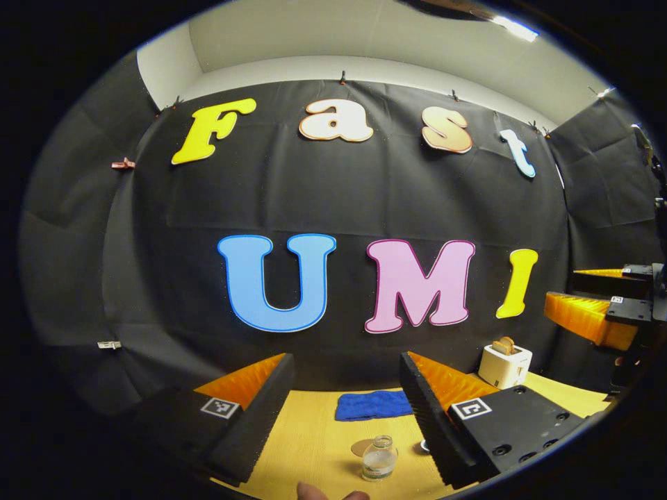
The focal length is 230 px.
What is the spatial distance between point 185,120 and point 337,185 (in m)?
0.730

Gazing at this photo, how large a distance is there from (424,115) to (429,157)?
0.727ft

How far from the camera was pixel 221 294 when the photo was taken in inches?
22.86

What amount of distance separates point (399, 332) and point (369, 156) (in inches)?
23.48

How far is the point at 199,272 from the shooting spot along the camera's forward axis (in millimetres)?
577

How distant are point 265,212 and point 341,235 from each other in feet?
0.715

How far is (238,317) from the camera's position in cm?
58.4

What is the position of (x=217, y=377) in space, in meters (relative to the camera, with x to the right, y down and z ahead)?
(-0.426, 0.511, 0.601)

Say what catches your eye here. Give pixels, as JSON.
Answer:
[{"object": "water bottle", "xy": [379, 459]}]

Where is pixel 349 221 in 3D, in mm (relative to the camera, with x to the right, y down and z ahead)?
(42, -87, 591)

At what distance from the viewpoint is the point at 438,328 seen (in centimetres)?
61.1

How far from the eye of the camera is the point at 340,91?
0.631 metres

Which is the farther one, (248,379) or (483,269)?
(483,269)

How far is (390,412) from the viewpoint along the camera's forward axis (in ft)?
1.624

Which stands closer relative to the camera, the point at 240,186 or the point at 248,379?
the point at 248,379

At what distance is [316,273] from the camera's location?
582 millimetres

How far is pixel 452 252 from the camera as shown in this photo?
1.959 feet
